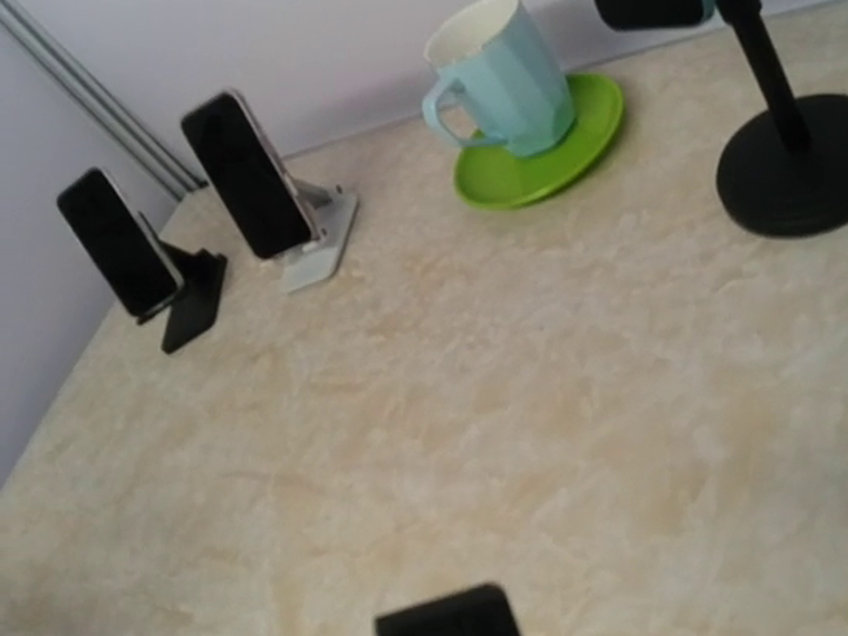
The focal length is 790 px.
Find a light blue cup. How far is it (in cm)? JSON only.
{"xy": [489, 56], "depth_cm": 54.0}
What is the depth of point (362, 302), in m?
0.627
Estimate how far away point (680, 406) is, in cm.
40.3
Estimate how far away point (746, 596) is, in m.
0.320
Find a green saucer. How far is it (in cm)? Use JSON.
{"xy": [492, 180], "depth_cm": 62.5}
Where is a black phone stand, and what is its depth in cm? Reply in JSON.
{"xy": [194, 307], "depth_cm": 77.7}
